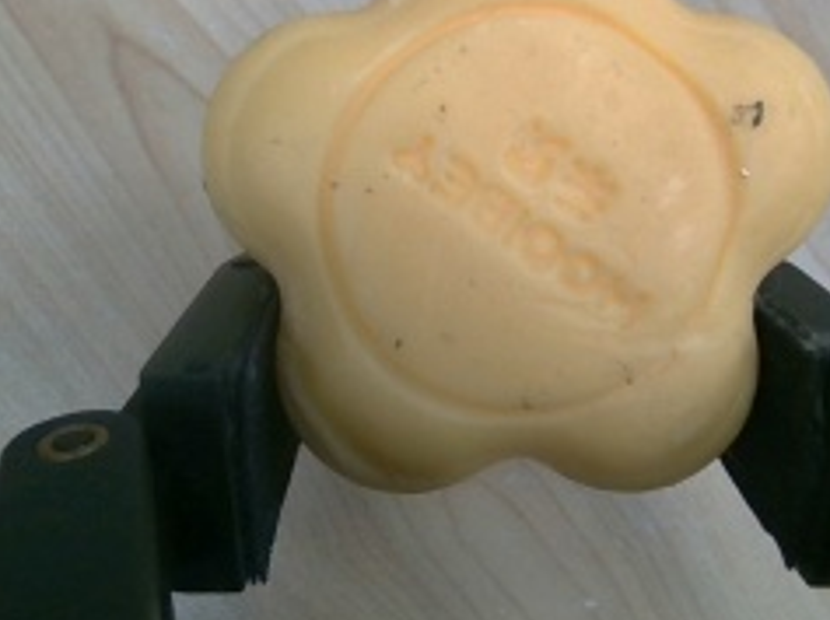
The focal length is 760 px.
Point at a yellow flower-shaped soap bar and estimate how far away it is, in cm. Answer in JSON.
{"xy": [523, 152], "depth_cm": 6.8}
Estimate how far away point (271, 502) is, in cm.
7.8
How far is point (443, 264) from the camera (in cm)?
7.1
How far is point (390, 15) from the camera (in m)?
0.07
